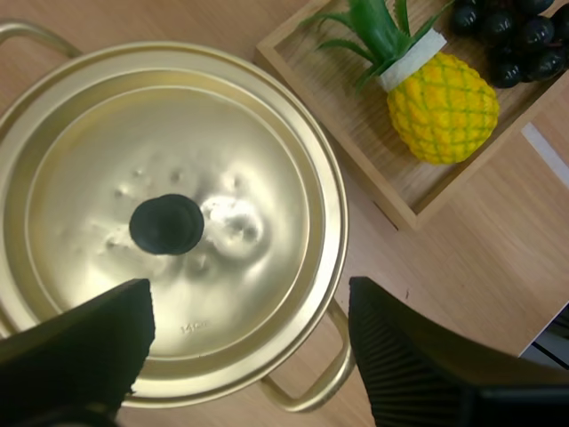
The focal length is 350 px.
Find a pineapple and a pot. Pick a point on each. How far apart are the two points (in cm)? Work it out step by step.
Pineapple: pixel (442, 111), depth ≈ 19.5 cm
Pot: pixel (330, 205), depth ≈ 17.5 cm
Difference across the image ≈ 8.5 cm
Depth difference = 19.5 − 17.5 = 2.0 cm
Total distance = √(difference across the image² + depth difference²) = √(8.5² + 2.0²) = 8.7 cm
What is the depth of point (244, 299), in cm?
16.9
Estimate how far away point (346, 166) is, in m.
0.246
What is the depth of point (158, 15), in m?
0.232
